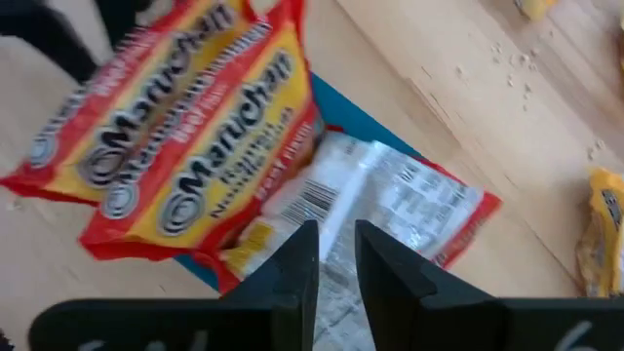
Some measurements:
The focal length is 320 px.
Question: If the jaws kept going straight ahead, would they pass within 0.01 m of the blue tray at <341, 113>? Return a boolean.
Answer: false

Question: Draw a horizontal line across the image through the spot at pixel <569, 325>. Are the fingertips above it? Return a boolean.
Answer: true

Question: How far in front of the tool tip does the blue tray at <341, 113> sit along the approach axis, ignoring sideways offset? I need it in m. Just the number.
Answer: 0.153

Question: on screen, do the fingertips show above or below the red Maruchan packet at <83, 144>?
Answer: below

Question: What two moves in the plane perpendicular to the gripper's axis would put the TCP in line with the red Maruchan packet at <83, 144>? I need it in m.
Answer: 0.096 to the left, then 0.025 up

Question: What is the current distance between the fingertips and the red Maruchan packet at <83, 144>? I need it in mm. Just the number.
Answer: 101

